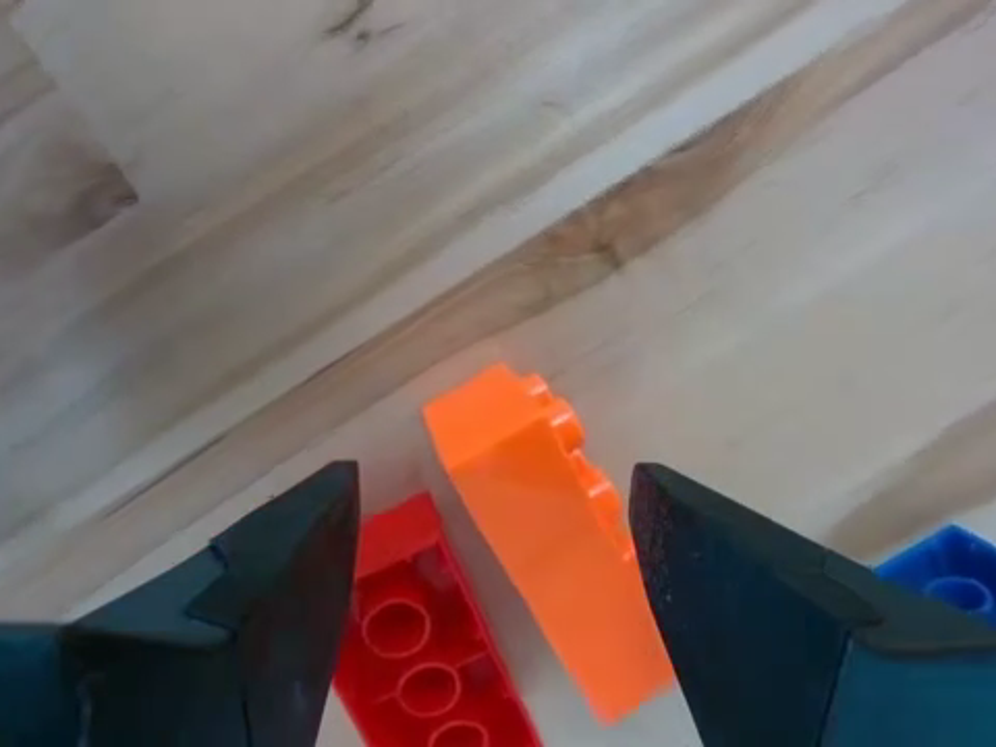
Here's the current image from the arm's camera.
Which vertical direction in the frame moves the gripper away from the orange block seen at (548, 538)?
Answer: Up
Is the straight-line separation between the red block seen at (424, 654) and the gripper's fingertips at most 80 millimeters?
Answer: Yep
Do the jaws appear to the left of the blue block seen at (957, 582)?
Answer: Yep
